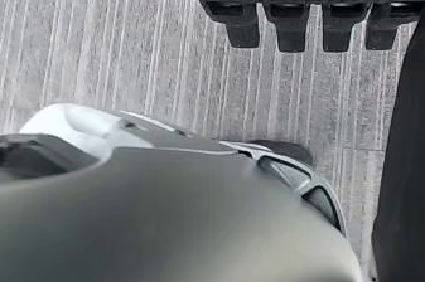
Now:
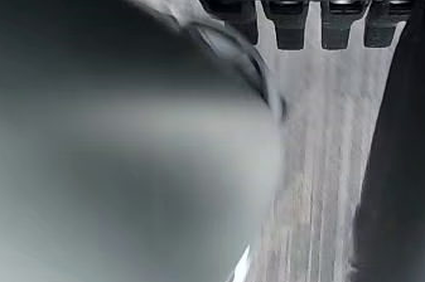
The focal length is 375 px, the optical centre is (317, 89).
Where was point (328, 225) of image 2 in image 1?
hidden
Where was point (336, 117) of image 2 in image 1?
[357, 166]
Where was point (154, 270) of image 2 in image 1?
out of view
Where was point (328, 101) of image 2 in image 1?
[350, 150]
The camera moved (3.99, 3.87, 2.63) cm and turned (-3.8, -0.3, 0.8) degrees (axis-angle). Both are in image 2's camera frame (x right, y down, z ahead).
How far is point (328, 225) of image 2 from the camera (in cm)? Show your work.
In image 1: hidden, so can't triangulate
Depth by eye ≈ 59.3 cm
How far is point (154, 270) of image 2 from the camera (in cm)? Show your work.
In image 1: out of view, so can't triangulate
Depth by eye ≈ 6.7 cm
